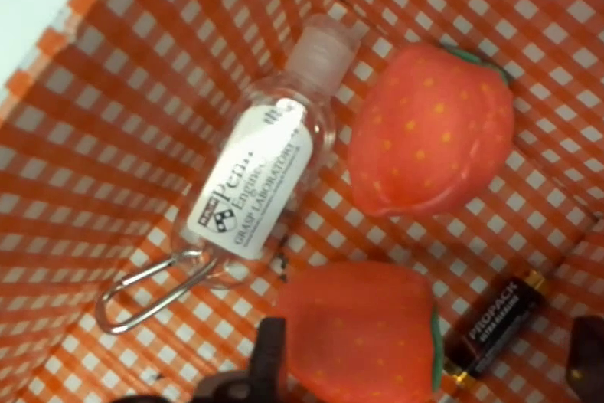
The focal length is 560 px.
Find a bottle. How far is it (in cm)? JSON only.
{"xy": [239, 209], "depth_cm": 19.5}
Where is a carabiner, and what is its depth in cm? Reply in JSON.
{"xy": [112, 328], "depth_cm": 20.4}
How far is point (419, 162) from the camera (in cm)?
16.0
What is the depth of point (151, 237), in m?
0.21
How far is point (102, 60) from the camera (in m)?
0.13
